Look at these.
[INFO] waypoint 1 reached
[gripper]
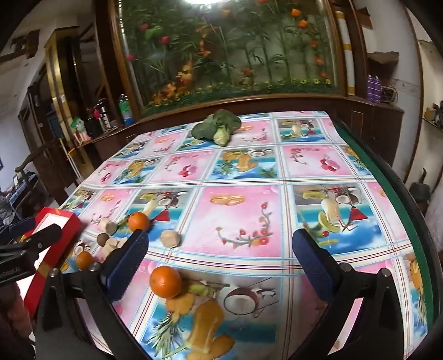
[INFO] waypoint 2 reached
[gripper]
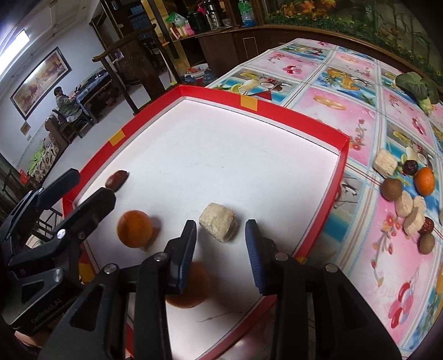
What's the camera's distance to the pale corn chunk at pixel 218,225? 11.2 centimetres.
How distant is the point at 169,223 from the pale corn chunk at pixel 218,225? 5.6 centimetres.
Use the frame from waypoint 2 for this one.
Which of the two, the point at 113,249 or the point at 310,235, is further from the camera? The point at 113,249.
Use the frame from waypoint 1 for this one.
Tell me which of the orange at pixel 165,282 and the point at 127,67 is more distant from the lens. The point at 127,67.
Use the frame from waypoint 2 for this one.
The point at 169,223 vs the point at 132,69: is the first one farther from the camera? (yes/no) No.
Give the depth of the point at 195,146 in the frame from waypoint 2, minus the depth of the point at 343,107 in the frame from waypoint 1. -74.7 centimetres.
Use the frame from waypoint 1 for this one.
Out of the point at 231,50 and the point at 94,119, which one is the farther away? The point at 94,119.
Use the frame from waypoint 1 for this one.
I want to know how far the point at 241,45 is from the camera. 96.1 centimetres.
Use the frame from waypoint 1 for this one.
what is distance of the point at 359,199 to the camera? 19.4 centimetres.
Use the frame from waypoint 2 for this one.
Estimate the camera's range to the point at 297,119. 16.0 centimetres.
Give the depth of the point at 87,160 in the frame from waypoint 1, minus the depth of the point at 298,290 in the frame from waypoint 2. 168.6 centimetres.
